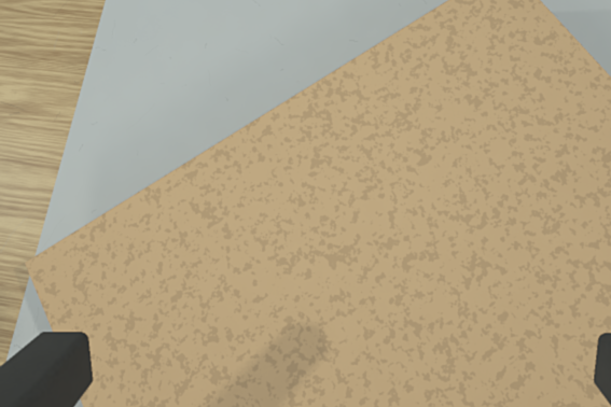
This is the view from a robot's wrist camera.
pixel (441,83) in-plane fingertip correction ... right 4 cm, then up 4 cm
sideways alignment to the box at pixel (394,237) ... right 2 cm
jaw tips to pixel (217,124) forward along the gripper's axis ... 20 cm
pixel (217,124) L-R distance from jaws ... left 7 cm
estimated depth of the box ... 22 cm
